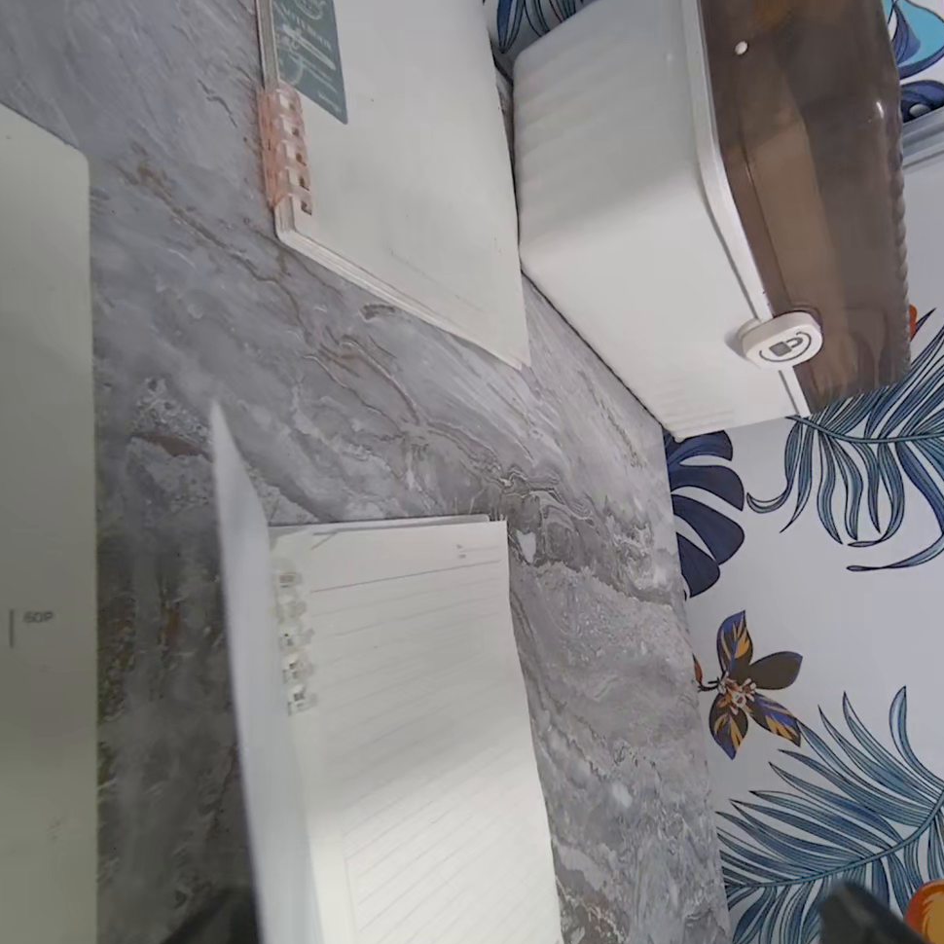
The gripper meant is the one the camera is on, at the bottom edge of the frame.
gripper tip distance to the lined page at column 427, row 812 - 187 mm
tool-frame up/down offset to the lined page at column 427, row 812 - down 122 mm
